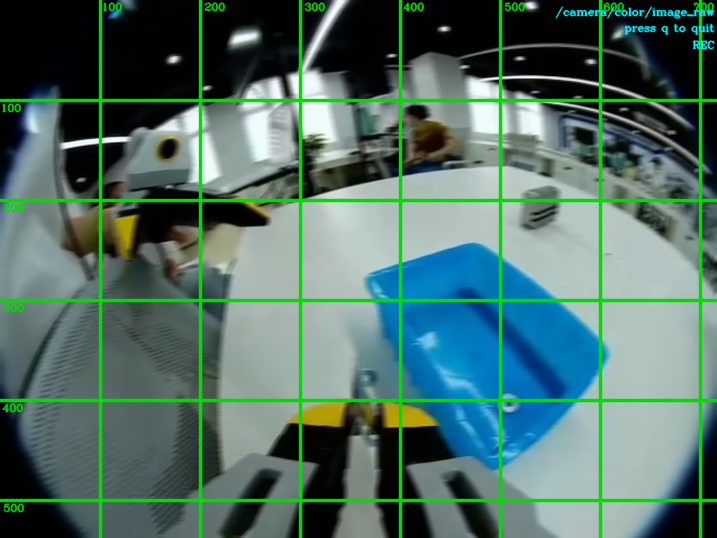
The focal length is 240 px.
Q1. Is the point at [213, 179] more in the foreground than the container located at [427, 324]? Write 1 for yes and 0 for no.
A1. 0

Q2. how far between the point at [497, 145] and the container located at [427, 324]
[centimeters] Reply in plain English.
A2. The distance of the point at [497, 145] from the container located at [427, 324] is about 306.7 cm.

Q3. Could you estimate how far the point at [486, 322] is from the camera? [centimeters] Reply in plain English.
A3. The camera is separated from the point at [486, 322] by 19.5 cm.

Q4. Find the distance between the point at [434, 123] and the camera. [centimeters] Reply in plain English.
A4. The point at [434, 123] lies at roughly 161.5 cm from the camera.

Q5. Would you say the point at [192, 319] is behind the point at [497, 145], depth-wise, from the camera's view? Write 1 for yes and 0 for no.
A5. 0

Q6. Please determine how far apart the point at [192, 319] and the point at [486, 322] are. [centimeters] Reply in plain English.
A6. The point at [192, 319] and the point at [486, 322] sit about 30.9 cm from each other.

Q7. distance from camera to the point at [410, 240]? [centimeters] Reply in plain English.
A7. The point at [410, 240] appears at a camera distance of 34.8 cm.

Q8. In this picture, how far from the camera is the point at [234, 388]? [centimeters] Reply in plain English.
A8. Looking through the camera, the point at [234, 388] is about 17.9 cm away.

